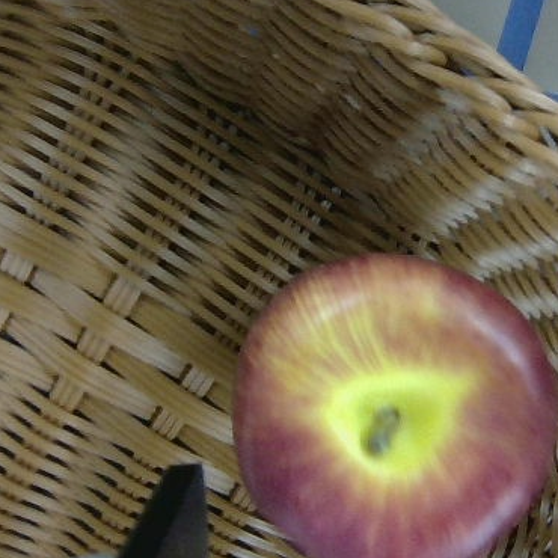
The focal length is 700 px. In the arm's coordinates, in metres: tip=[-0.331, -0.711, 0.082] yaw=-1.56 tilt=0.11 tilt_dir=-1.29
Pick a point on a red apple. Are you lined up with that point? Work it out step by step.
Red apple: pixel (397, 400)
Going straight down, the gripper lands at: (409, 465)
Gap right in the picture: about -0.002 m
Gap up in the picture: about 0.015 m
Picture right, in the arm's axes = (cos(yaw), sin(yaw)) = (cos(-1.56), sin(-1.56)) = (0.011, -1.000)
Picture up, in the arm's axes = (-sin(yaw), cos(yaw)) = (1.000, 0.011)
Move = gap right * picture right + gap up * picture up = -0.002 * (0.011, -1.000) + 0.015 * (1.000, 0.011) = (0.015, 0.002) m
New position = tip + move = (-0.331, -0.711) + (0.015, 0.002) = (-0.316, -0.709) m
Distance to move = sqrt(0.015^2 + 0.002^2) = 0.015 m
Lined up (within 0.02 m)? 0.015 < 0.02, so yes
